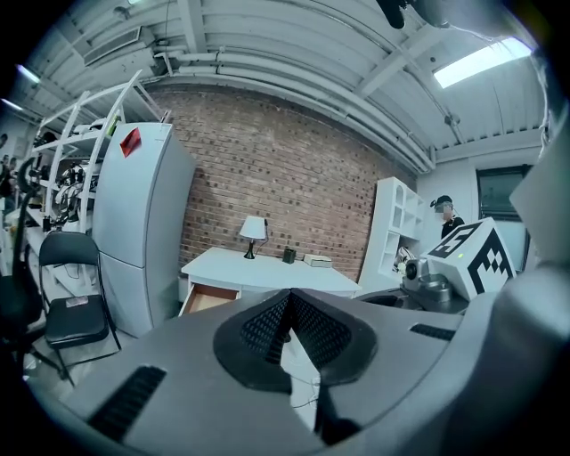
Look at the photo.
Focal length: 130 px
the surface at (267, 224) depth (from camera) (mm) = 1309
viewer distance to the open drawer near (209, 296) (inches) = 29.8
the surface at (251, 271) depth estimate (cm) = 87.5
